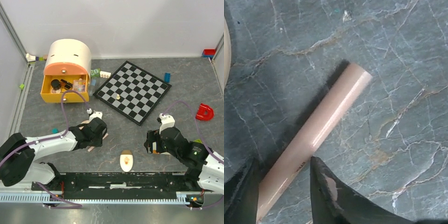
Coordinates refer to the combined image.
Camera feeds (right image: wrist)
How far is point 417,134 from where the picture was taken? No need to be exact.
17 centimeters.
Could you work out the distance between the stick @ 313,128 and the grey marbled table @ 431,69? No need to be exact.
7 centimeters.
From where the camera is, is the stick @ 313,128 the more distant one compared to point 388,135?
No.
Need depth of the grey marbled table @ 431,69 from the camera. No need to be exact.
16 centimeters.
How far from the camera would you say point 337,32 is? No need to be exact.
14 centimeters.
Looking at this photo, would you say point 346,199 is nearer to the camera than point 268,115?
Yes.
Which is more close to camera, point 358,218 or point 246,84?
Point 358,218.
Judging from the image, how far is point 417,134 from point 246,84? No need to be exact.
10 centimeters.
